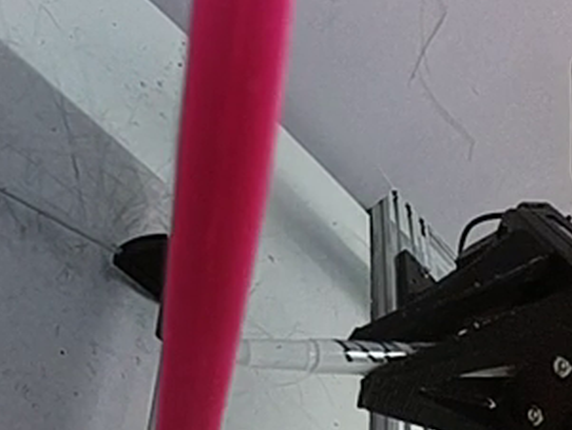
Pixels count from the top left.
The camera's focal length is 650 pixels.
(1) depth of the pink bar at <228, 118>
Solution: roughly 1.8 in
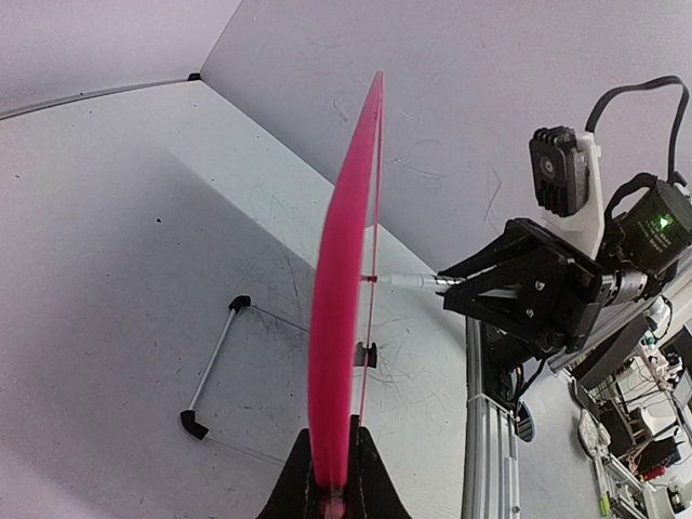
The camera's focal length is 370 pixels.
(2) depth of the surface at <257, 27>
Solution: roughly 24.7 in
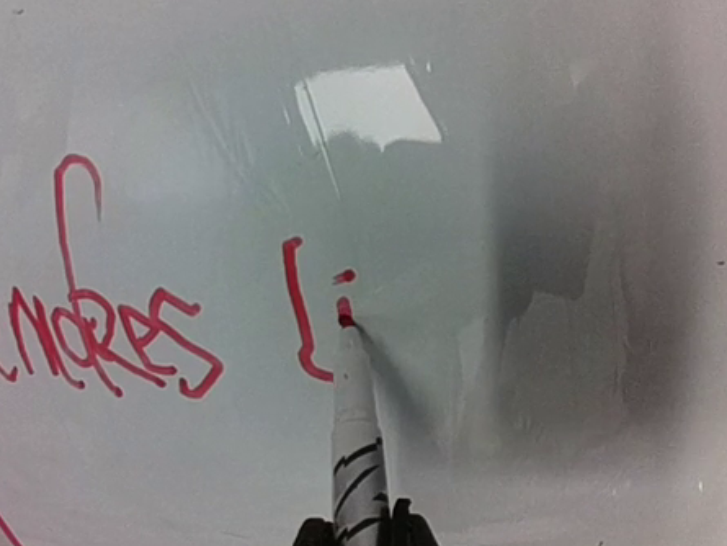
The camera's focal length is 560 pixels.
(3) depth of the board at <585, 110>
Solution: roughly 4.0 in
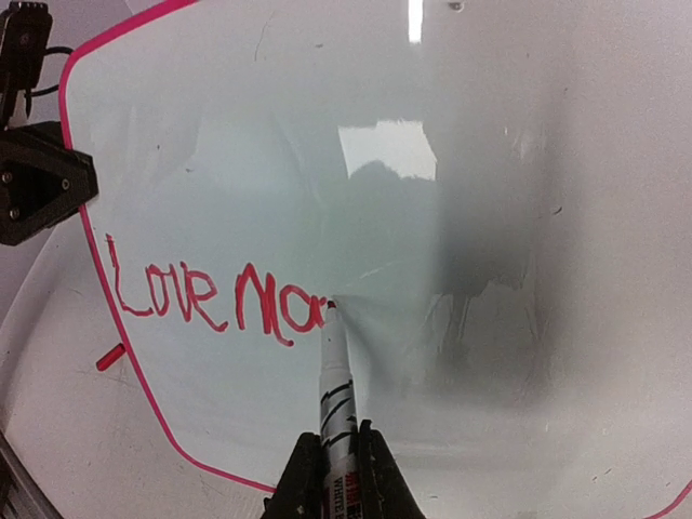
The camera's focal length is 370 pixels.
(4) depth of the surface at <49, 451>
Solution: roughly 12.2 in
